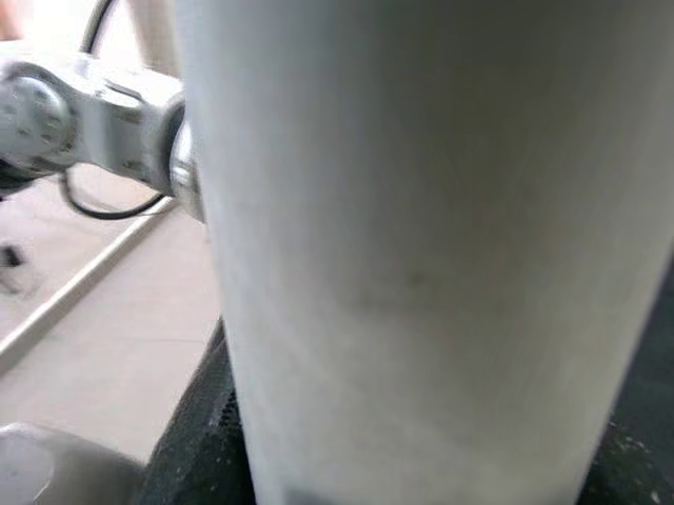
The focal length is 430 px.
The point at <494, 138> has a depth from the camera of forty millimetres.
From the point at <521, 355> to the point at <333, 457> it is twenty-nine millimetres.
Measured from the camera, the point at <333, 457> is fifty-eight millimetres away.
Looking through the camera, the point at <521, 355> is about forty-nine millimetres away.
